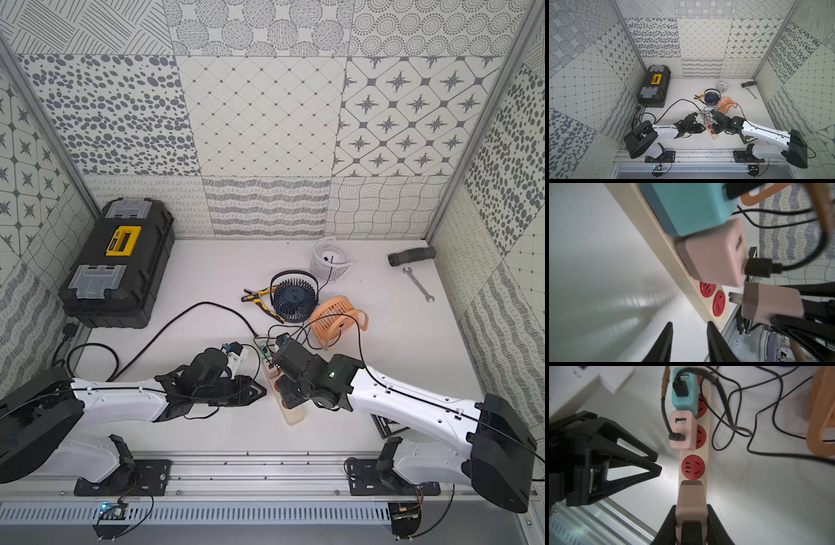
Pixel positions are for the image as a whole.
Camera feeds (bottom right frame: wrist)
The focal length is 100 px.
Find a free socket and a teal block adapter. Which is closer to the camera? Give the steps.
Free socket: pixel (692, 467), depth ≈ 15.6 cm
Teal block adapter: pixel (684, 392), depth ≈ 10.5 cm
Compare the depths: 10.5 < 15.6
Closer: teal block adapter
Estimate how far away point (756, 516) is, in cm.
17.5
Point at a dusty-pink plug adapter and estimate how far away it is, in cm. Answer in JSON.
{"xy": [691, 494], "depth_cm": 9.0}
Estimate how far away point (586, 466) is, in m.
0.087
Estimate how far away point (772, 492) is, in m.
0.172
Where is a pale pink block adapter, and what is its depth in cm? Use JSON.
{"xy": [682, 431], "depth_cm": 11.1}
